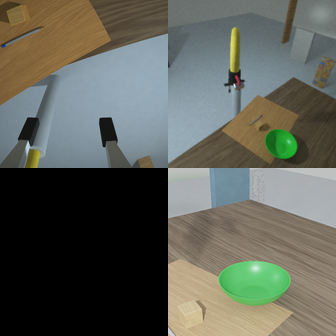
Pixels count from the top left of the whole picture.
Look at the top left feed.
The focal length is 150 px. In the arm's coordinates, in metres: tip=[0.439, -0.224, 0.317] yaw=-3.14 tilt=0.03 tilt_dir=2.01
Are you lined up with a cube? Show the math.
Cube: at (17, 15)
Where the gripper would land: (74, 44)
Offset right in the image ≈ -0.136 m
Offset up in the image ≈ 0.091 m
Image right, in the arm's axes = (cos(yaw), sin(yaw)) = (cos(-3.14), sin(-3.14)) = (-1.000, -0.002)
Image up, in the arm's axes = (-sin(yaw), cos(yaw)) = (0.002, -1.000)
Move = offset right * image right + offset up * image up = -0.136 * (-1.000, -0.002) + 0.091 * (0.002, -1.000) = (0.136, -0.091) m
New position = tip + move = (0.439, -0.224) + (0.136, -0.091) = (0.575, -0.315) m
Length of the move = sqrt(0.136^2 + (-0.091)^2) = 0.164 m
Lined up (within 0.02 m)? 0.164 >= 0.02, so no
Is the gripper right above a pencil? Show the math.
Pencil: at (22, 36)
Where the gripper would land: (74, 44)
Offset right in the image ≈ -0.143 m
Offset up in the image ≈ 0.031 m
Image right, in the arm's axes = (cos(yaw), sin(yaw)) = (cos(-3.14), sin(-3.14)) = (-1.000, -0.002)
Image up, in the arm's axes = (-sin(yaw), cos(yaw)) = (0.002, -1.000)
Move = offset right * image right + offset up * image up = -0.143 * (-1.000, -0.002) + 0.031 * (0.002, -1.000) = (0.143, -0.031) m
New position = tip + move = (0.439, -0.224) + (0.143, -0.031) = (0.582, -0.255) m
Length of the move = sqrt(0.143^2 + (-0.031)^2) = 0.146 m
Lined up (within 0.02 m)? 0.146 >= 0.02, so no
